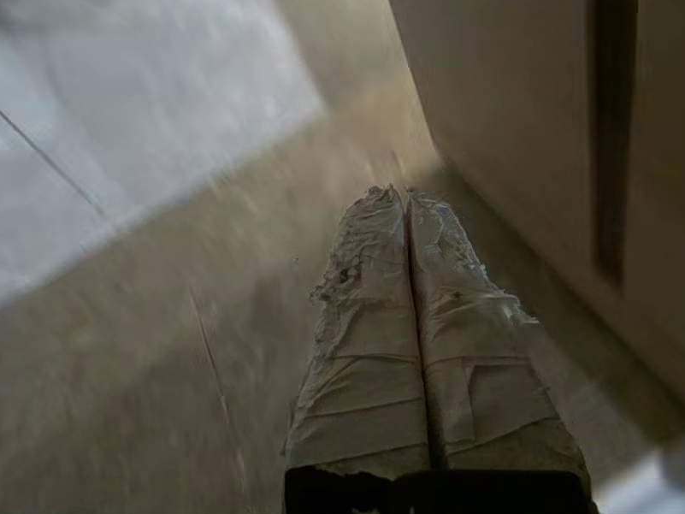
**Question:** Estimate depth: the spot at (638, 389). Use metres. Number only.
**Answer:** 0.414

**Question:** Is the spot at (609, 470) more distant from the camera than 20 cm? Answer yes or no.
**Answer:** Yes

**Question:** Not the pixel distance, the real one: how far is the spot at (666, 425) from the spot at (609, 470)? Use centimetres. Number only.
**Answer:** 5.3

